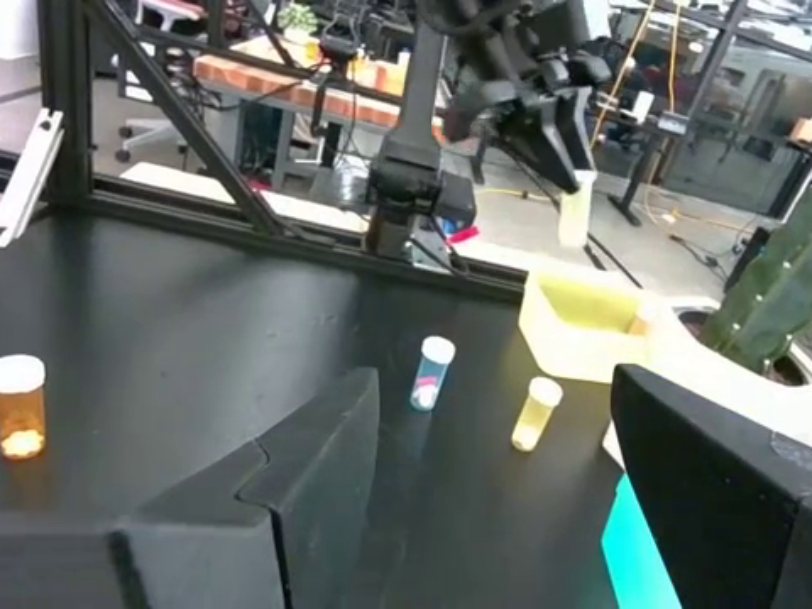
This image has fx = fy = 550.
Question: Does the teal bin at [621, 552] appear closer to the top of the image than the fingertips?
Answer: No

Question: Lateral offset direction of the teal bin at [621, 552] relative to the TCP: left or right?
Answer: Right

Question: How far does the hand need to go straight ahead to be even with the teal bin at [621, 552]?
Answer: 18.8 centimetres

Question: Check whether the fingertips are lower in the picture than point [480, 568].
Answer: No

